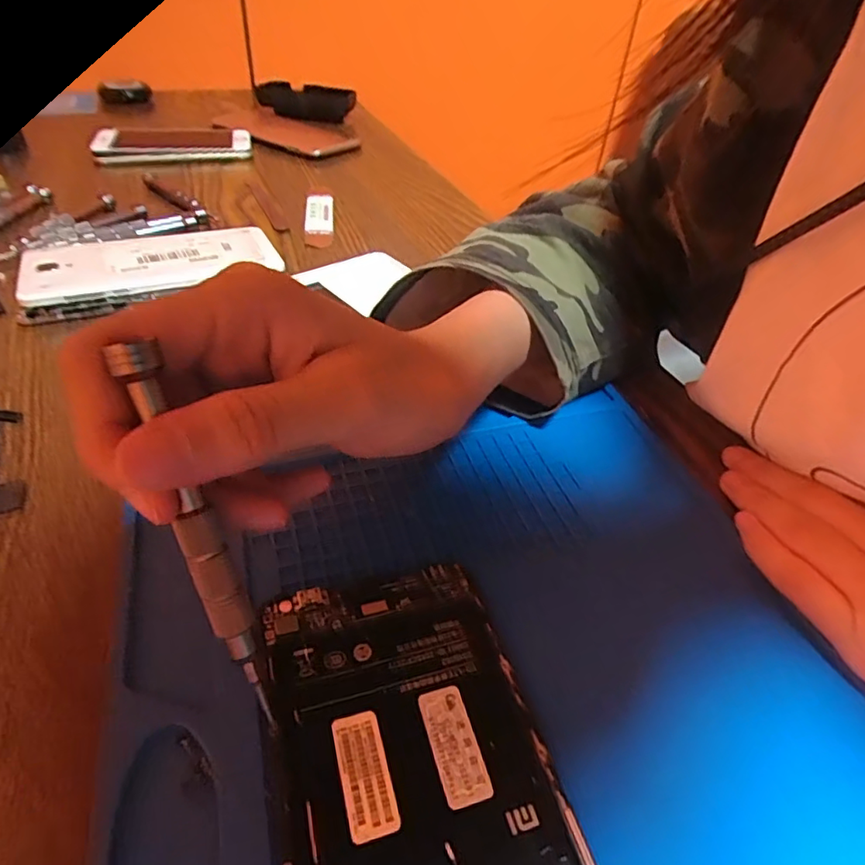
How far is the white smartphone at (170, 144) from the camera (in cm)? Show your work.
Edge pixels: (88, 146), (252, 146)
Real size across the line of sight: about 15.3 cm
Apparent size = 252 - 88 = 164 px
Focal length: about 560 px
Distance from the camera = focal length * real size / apparent size = 560 * 15.3 / 164 = 52.2 cm
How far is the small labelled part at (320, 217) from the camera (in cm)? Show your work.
Edge pixels: (319, 193), (318, 248)
Real size across the line of sight: about 4.2 cm
Apparent size = sqrt((319 - 318)^2 + (248 - 193)^2) = 55 px
Distance from the camera = focal length * real size / apparent size = 560 * 4.2 / 55 = 42.8 cm
